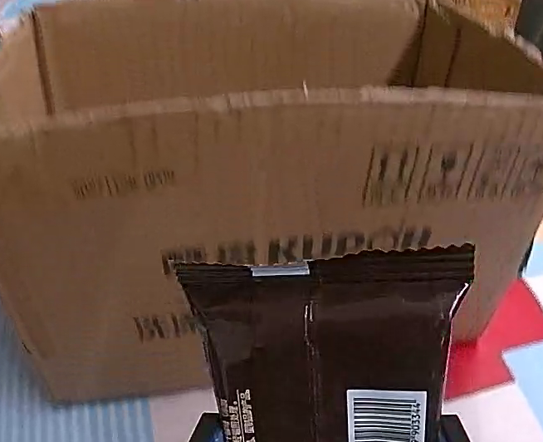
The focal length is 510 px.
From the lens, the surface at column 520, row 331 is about 27 centimeters away.
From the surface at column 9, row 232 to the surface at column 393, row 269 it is 12 centimeters.
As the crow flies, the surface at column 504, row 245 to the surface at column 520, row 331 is 10 centimeters.
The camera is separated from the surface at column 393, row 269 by 10 centimeters.
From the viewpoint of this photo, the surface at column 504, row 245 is 21 centimeters away.
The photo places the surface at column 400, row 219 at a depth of 19 centimeters.
